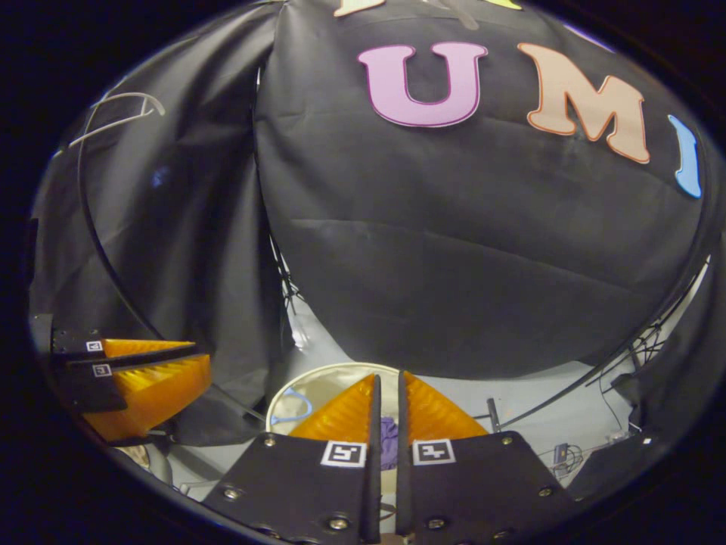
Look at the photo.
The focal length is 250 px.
Guess how far point <362, 404> is from the lens. Give it in cm. Answer in JSON. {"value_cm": 10.0}
depth from camera for the pale floor at pixel <560, 409>
Give it in cm. Answer in JSON. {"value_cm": 55.3}
